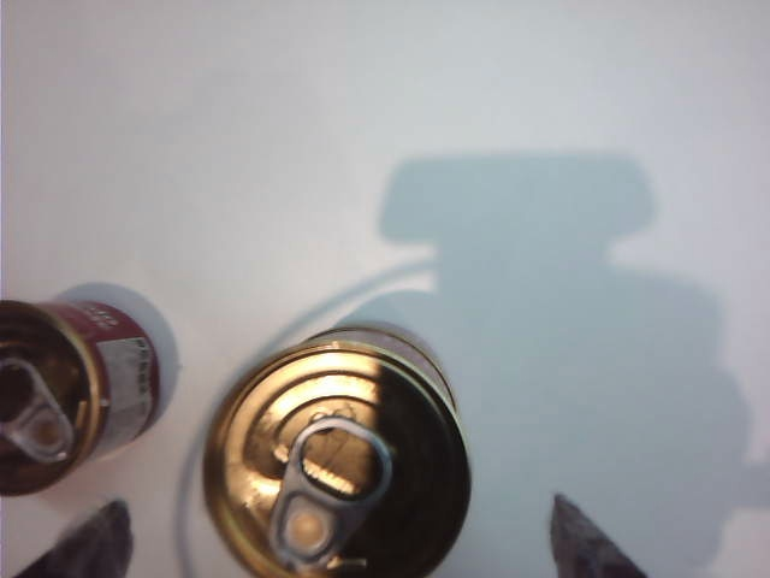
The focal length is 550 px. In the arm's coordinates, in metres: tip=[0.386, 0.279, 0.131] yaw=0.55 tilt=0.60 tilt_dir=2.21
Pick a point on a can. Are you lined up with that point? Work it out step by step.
Can: pixel (338, 470)
Going straight down, the gripper lands at: (354, 473)
Error right in the picture ~ -0.004 m
Error up in the picture ~ 0.000 m
Picture right, in the arm's axes = (cos(yaw), sin(yaw)) = (cos(0.55), sin(0.55)) = (0.853, 0.523)
Picture up, in the arm's axes = (-sin(yaw), cos(yaw)) = (-0.523, 0.853)
Move = error right * picture right + error up * picture up = -0.004 * (0.853, 0.523) + 0.000 * (-0.523, 0.853) = (-0.003, -0.002) m
New position = tip + move = (0.386, 0.279) + (-0.003, -0.002) = (0.383, 0.277) m
Distance to move = sqrt((-0.003)**2 + (-0.002)**2) = 0.004 m
Lined up (within 0.02 m)? 0.004 < 0.02, so yes
